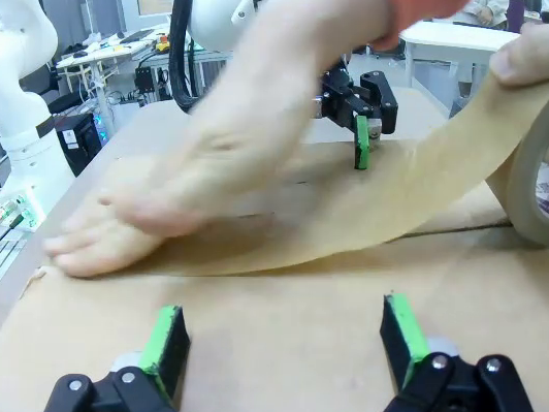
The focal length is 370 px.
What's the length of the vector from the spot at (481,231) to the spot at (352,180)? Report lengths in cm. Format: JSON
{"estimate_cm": 9.7}
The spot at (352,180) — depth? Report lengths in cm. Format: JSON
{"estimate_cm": 26.2}
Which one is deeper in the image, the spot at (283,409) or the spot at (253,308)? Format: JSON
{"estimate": "spot at (253,308)"}
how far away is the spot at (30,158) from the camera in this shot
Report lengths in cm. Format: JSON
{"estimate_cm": 57.4}
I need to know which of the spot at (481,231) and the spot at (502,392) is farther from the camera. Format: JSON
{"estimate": "spot at (481,231)"}
